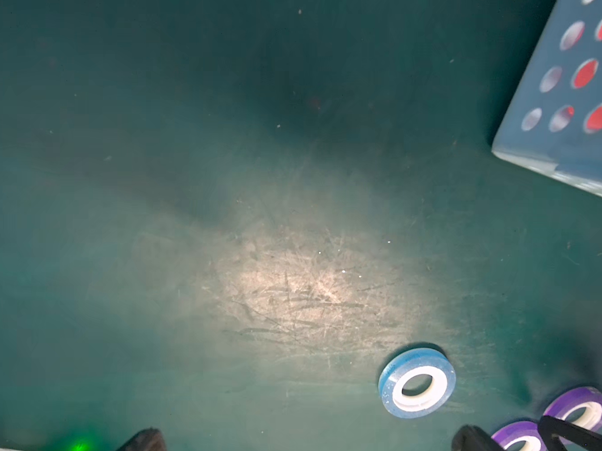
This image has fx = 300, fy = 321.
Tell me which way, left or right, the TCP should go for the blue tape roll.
Right
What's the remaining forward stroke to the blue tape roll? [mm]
91mm
